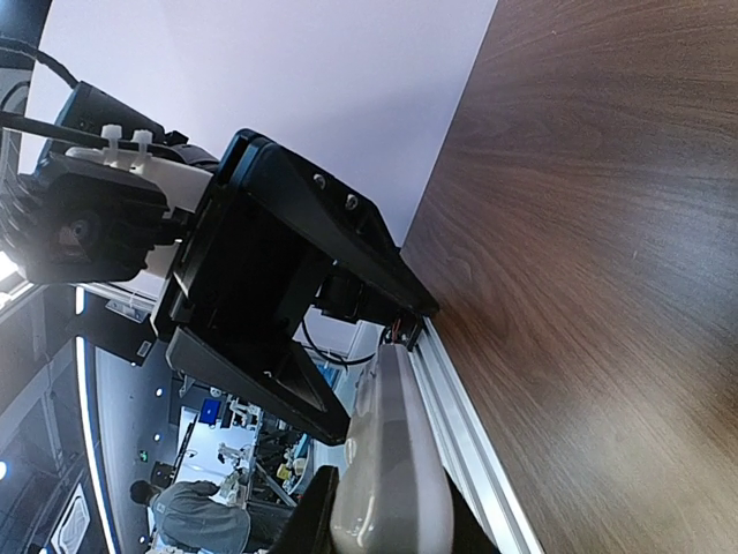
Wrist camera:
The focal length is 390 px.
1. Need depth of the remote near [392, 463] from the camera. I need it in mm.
approximately 62 mm
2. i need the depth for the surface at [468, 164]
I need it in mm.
approximately 543 mm
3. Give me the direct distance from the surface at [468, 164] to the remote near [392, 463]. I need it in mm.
approximately 535 mm
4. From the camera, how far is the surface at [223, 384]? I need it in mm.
approximately 135 mm
